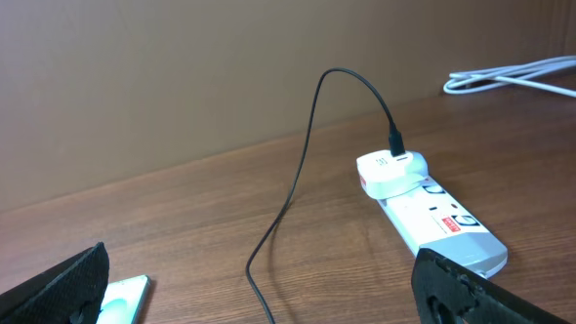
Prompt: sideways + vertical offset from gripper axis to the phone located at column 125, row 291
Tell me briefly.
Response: 15.6 cm to the left and 22.8 cm down.

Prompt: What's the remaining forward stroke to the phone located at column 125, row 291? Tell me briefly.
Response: Around 18.7 cm to go.

